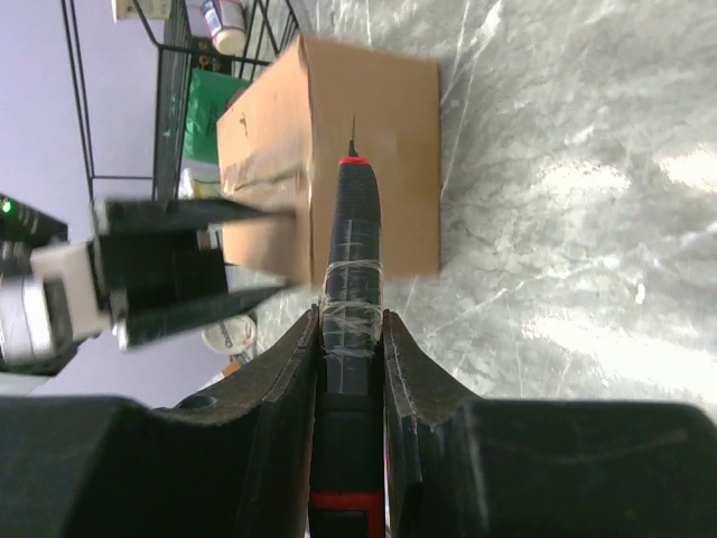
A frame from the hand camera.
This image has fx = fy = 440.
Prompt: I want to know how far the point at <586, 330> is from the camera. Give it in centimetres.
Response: 23.2 centimetres.

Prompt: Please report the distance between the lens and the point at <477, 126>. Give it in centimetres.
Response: 29.1 centimetres.

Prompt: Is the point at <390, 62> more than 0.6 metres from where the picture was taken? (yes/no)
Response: No.

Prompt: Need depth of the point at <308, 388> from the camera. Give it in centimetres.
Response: 11.0 centimetres.

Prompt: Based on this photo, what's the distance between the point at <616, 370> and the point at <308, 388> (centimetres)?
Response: 17.9 centimetres.

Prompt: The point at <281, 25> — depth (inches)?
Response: 23.2 inches.

